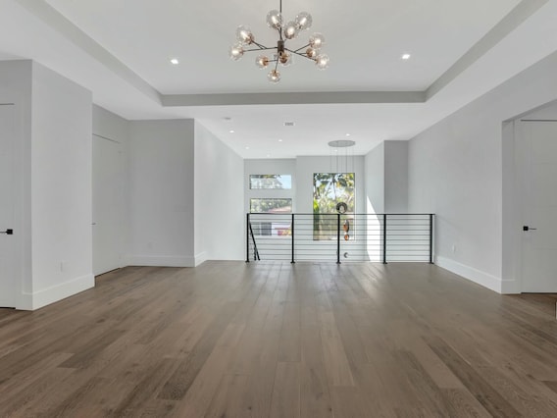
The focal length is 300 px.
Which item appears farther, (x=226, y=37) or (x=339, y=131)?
(x=339, y=131)

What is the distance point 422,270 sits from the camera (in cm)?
518

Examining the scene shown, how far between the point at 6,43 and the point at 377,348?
445cm

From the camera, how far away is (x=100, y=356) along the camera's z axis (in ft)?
7.46

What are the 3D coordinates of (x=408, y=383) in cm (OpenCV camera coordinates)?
(84, 112, 186)

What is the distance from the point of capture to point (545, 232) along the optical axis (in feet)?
12.2

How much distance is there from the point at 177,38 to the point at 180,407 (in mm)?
3343

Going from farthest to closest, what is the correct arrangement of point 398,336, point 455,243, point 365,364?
point 455,243 → point 398,336 → point 365,364

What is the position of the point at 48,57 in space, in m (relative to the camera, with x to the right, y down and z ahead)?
(-2.47, -1.63, 3.29)

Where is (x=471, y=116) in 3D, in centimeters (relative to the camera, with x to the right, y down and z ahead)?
(299, -144, 446)

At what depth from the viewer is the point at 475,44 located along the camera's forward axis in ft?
10.2

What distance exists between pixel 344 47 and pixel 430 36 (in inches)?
34.6

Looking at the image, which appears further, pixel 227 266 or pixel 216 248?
pixel 216 248

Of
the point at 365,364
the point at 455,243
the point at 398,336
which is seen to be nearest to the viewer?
the point at 365,364

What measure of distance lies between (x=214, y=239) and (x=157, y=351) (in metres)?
4.66

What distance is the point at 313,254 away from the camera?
9.52 m

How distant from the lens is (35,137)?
11.2 ft

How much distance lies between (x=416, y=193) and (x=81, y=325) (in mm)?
6608

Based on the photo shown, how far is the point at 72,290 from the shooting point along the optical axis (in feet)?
12.7

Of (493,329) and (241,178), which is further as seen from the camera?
(241,178)

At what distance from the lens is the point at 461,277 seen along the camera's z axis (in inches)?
183

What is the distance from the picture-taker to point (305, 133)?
6.77 metres

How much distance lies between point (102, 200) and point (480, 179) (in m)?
5.96
